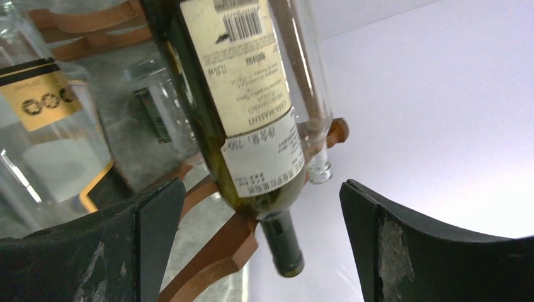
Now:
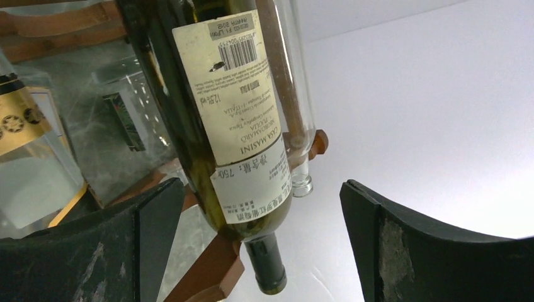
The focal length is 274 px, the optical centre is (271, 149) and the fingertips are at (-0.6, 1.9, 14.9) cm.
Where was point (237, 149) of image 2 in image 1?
[245, 120]
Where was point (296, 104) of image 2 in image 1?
[311, 87]
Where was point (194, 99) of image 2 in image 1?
[203, 72]
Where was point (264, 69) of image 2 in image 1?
[270, 43]
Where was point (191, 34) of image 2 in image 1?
[197, 7]
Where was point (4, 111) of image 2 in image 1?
[42, 89]
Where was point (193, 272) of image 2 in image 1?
[210, 245]
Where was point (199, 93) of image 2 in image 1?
[206, 65]
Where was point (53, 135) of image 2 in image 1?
[86, 118]
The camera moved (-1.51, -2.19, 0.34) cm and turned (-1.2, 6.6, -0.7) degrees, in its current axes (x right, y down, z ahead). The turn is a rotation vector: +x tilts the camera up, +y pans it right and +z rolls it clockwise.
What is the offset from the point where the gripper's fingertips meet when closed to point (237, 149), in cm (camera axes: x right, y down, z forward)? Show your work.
Same point in image 1: (245, 120)
Lens distortion: small
Corrected for the turn = (245, 120) rotated by (1.2, -6.6, 0.7) degrees = (213, 113)
Disparity in y = 113 - 149 = -36 px
Pixels from centre = 113 - 149 = -36 px
Depth = (focal length × move down - pixels from centre × move ahead) / disparity = (274 × (-2.19) - (-36) × 0.34) / (-36) = (-600.06 - (-12.24)) / (-36) = -587.82 / (-36) = 16.3 cm
Right of the camera = (x - centre x) × depth / focal length = (237 - 271) × 16.3 / 274 = -2.0 cm
Down from the camera = (y - centre y) × depth / focal length = (149 - 149) × 16.3 / 274 = 0.0 cm
From the fingertips = (right, down, depth) - fingertips = (-2.0, 0.0, 16.3) - (-0.6, 1.9, 14.9) = (-1.4, -1.9, 1.4) cm
Would closing now pinch that exact spot? no
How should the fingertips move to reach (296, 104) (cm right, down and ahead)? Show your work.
Same point in image 1: (311, 87)
Lens distortion: small
Corrected for the turn = (311, 87) rotated by (1.2, -6.6, 0.7) degrees = (280, 82)
Disparity in y = 82 - 104 = -22 px
Pixels from centre = 82 - 149 = -67 px
Depth = (focal length × move down - pixels from centre × move ahead) / disparity = (274 × (-2.19) - (-67) × 0.34) / (-22) = (-600.06 - (-22.78)) / (-22) = -577.28 / (-22) = 26.2 cm
Right of the camera = (x - centre x) × depth / focal length = (296 - 271) × 26.2 / 274 = 2.4 cm
Down from the camera = (y - centre y) × depth / focal length = (104 - 149) × 26.2 / 274 = -4.3 cm
From the fingertips = (right, down, depth) - fingertips = (2.4, -4.3, 26.2) - (-0.6, 1.9, 14.9) = (3.0, -6.2, 11.3) cm
Would closing now pinch that exact spot? no
